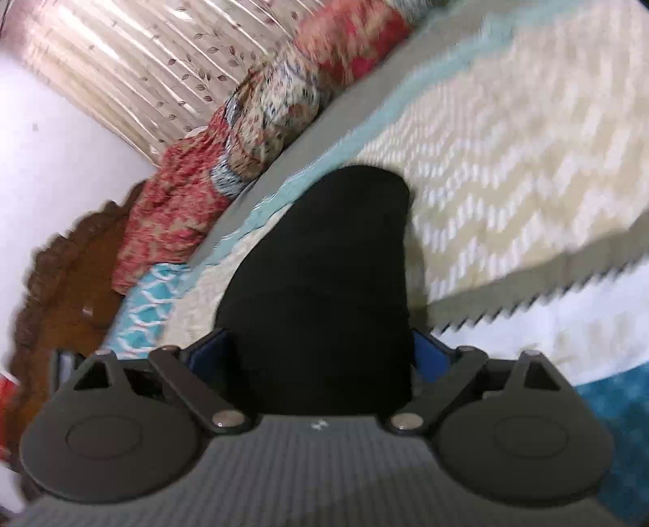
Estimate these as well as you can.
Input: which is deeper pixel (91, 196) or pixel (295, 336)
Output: pixel (91, 196)
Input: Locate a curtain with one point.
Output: (142, 53)
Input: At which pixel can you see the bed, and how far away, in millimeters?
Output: (506, 161), 156 mm
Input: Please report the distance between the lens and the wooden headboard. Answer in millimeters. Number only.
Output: 856
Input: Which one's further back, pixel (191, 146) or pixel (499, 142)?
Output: pixel (191, 146)
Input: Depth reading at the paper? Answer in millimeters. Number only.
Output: no paper in view
